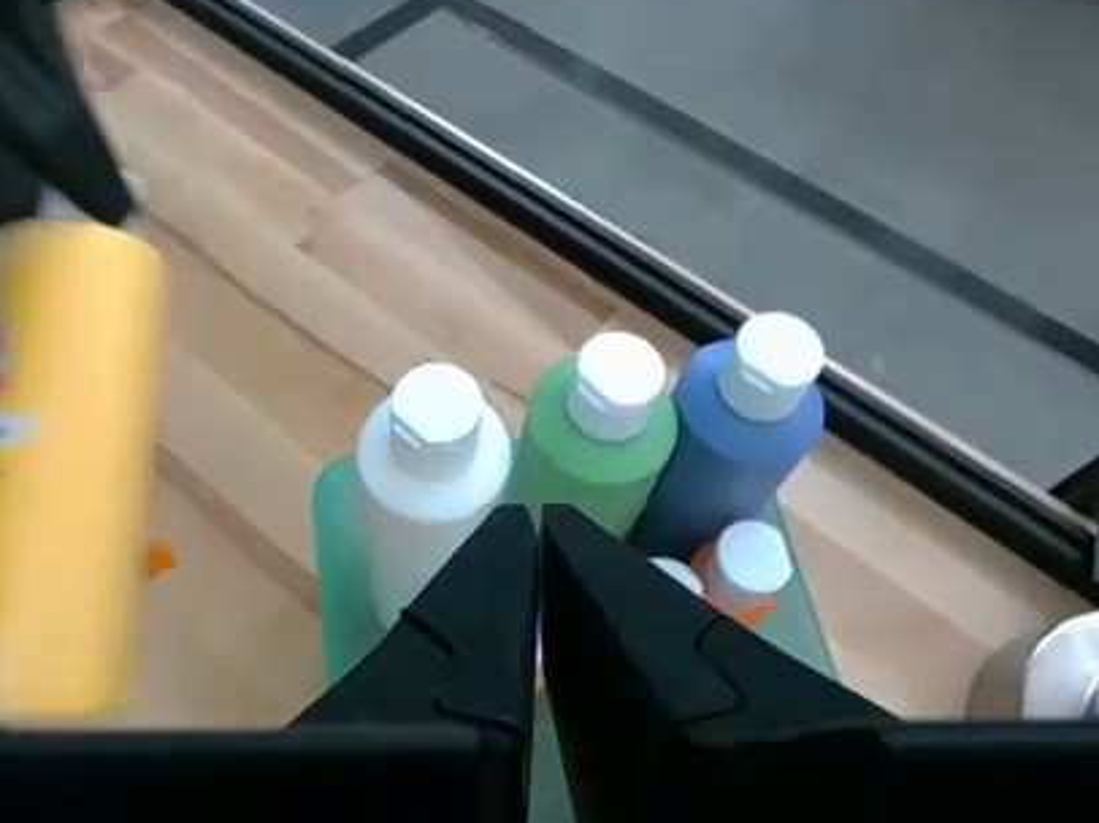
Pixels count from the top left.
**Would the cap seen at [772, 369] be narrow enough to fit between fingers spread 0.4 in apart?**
No

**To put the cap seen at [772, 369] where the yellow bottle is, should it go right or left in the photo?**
Left

